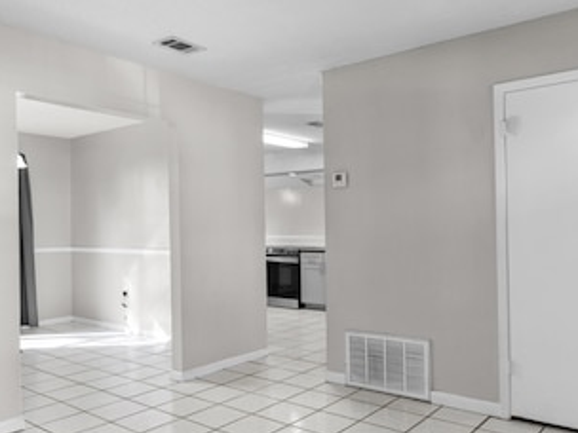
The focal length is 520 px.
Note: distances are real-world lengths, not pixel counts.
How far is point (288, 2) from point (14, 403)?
321 cm

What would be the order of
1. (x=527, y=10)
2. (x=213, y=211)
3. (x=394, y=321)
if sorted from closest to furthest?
(x=527, y=10) < (x=394, y=321) < (x=213, y=211)

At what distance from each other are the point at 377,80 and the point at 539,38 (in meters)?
1.24

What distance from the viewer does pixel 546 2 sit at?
3.27 meters

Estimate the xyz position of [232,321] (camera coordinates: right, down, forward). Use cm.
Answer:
(-55, 105, 519)

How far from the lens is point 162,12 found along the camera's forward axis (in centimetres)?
337

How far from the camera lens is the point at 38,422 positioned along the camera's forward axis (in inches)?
147

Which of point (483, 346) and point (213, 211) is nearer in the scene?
point (483, 346)

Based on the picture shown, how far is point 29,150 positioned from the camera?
24.3ft

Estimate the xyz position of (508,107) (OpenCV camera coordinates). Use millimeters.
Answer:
(1528, -758, 3612)

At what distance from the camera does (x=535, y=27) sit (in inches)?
139

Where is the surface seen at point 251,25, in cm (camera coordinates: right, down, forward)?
(-25, -130, 359)

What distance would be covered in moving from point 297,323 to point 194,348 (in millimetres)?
2872

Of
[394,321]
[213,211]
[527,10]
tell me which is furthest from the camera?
[213,211]

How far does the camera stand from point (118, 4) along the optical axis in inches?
128

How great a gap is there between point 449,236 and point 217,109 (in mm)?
2551

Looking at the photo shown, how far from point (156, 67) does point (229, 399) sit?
2.84 metres

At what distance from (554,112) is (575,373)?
1.70 meters

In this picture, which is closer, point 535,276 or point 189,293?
point 535,276

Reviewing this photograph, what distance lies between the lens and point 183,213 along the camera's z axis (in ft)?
15.6

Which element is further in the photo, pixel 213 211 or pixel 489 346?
pixel 213 211

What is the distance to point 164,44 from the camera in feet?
13.0

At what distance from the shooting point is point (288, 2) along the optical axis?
10.7ft
